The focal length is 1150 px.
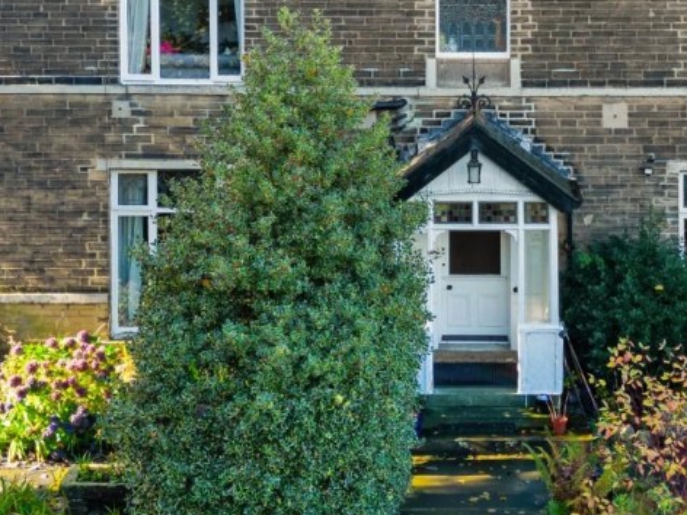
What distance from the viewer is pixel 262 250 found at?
9.84m

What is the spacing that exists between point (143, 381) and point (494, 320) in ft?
18.8

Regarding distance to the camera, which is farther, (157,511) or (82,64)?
(82,64)

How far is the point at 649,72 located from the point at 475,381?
447 centimetres

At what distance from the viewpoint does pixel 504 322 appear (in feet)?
48.1

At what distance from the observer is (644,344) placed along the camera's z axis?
42.8 feet

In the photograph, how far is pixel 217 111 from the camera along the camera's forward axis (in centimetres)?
1481

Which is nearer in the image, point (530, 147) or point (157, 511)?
point (157, 511)

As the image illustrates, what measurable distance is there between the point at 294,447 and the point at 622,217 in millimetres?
6411

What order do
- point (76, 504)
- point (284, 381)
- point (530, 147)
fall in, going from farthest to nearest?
point (530, 147) > point (76, 504) > point (284, 381)

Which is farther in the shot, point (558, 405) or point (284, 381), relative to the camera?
point (558, 405)

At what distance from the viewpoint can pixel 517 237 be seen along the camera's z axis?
544 inches

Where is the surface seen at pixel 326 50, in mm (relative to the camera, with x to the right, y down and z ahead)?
(-143, -1871, 10335)

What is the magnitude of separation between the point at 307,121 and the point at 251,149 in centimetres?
57

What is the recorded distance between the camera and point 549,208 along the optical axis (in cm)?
1373

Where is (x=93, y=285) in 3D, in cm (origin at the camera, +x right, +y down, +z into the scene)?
(-317, 34, 1532)

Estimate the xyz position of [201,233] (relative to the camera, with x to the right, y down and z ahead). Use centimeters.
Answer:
(-119, -22, 1003)

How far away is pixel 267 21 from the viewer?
14.7m

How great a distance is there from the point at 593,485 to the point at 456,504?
1334mm

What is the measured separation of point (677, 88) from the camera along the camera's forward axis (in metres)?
14.1

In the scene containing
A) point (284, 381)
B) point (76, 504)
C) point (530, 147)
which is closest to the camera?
point (284, 381)

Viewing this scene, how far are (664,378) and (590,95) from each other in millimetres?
4131

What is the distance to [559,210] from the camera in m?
13.9
